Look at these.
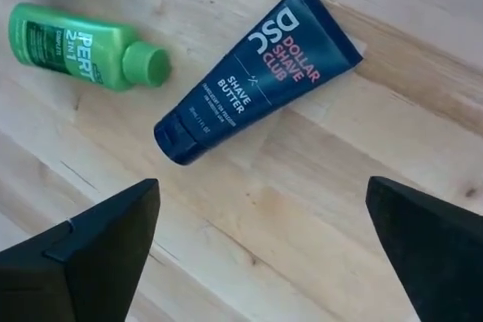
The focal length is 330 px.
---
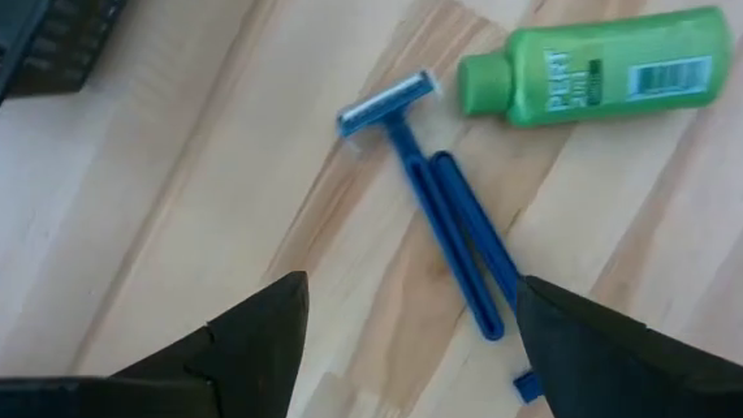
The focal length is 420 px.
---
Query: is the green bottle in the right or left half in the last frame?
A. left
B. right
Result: B.
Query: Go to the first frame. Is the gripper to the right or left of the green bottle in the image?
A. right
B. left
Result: A.
